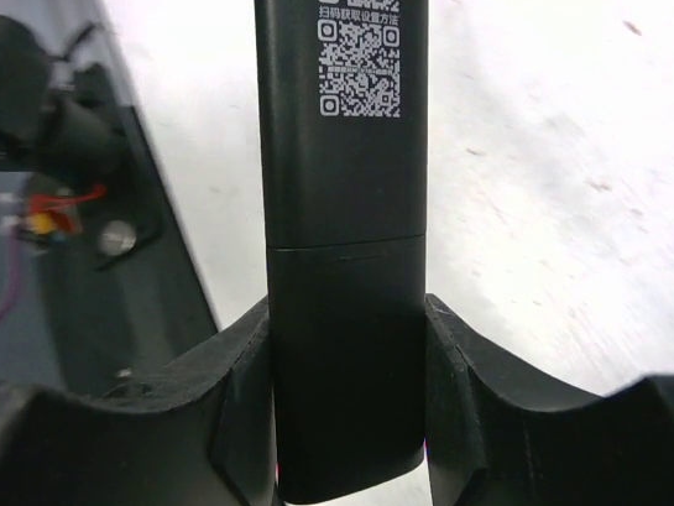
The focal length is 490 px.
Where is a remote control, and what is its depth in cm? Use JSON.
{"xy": [341, 194], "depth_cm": 10.3}
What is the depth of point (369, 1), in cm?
10.0
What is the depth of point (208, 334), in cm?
35.0
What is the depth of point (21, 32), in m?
0.31
